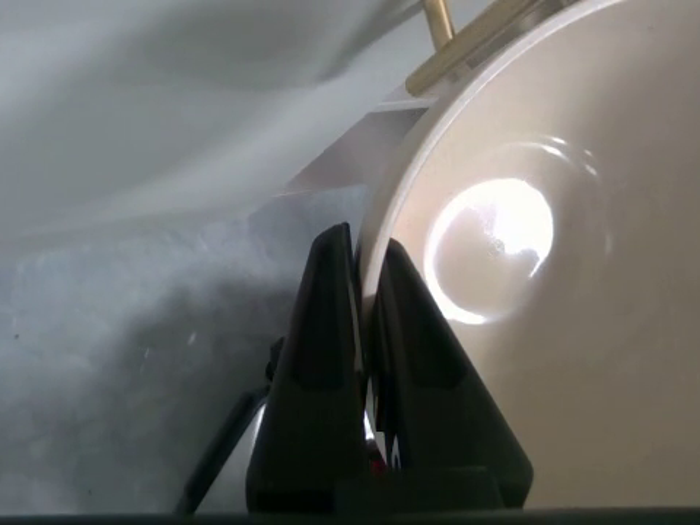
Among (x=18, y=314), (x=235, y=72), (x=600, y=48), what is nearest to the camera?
(x=600, y=48)

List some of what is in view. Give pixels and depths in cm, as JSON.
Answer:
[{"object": "large cream bowl", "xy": [586, 250], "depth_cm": 17.6}]

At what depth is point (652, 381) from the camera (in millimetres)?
164

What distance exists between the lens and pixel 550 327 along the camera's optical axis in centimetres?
17.7

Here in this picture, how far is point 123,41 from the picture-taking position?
0.480ft

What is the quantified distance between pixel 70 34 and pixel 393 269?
0.396ft

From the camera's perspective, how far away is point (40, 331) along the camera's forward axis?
0.60 metres

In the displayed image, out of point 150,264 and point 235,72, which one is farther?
point 150,264

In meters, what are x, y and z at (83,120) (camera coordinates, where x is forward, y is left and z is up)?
(0.192, 0.112, 0.060)

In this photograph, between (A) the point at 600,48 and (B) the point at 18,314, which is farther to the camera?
(B) the point at 18,314

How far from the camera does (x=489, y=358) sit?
17.4 centimetres

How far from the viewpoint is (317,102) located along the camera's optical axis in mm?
261

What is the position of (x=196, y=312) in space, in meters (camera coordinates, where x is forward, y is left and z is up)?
(0.698, 0.232, -0.076)

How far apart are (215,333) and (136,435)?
7.03 inches

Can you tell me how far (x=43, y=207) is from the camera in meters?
0.30

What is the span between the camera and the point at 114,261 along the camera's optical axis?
652mm

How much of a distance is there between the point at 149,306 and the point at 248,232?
18.9 centimetres

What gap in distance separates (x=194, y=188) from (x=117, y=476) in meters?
0.48
